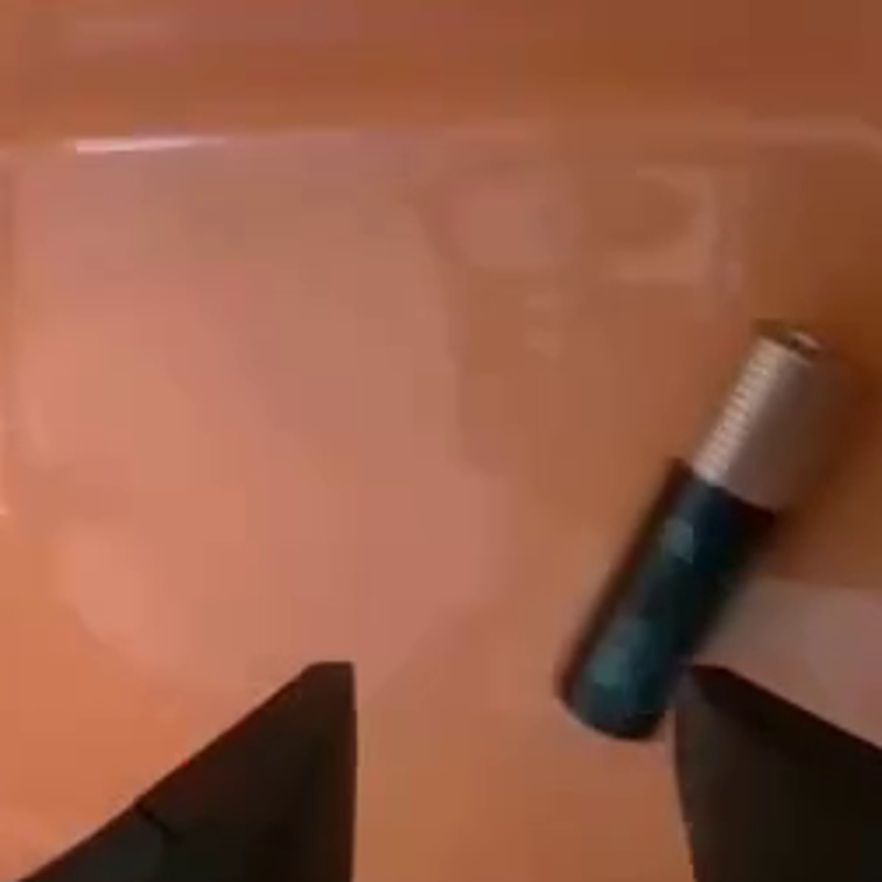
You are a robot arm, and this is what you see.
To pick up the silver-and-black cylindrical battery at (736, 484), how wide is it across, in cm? 1.3 cm.
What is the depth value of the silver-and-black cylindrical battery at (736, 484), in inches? 4.8 in.
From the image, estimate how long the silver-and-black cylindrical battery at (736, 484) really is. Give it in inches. 2.0 in.
